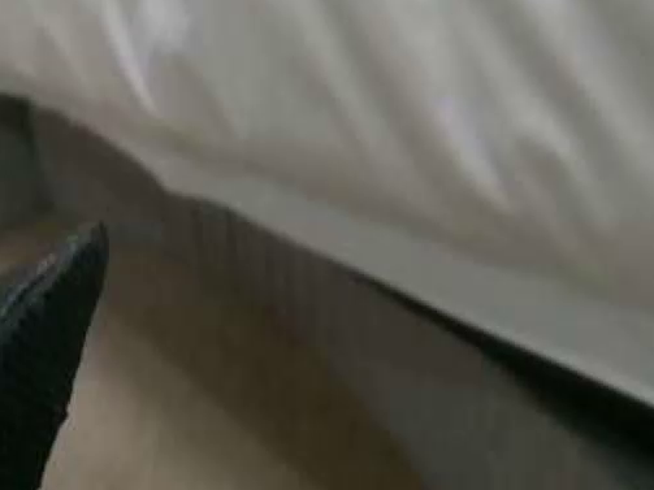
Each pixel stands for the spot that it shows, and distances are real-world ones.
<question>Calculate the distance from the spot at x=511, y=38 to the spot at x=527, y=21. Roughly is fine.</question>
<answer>10 mm</answer>
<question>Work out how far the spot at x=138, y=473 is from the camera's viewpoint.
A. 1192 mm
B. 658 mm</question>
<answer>B</answer>
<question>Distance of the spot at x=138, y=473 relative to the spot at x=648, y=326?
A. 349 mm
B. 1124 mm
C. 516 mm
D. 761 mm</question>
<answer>C</answer>
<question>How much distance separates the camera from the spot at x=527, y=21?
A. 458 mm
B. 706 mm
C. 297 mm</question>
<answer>C</answer>
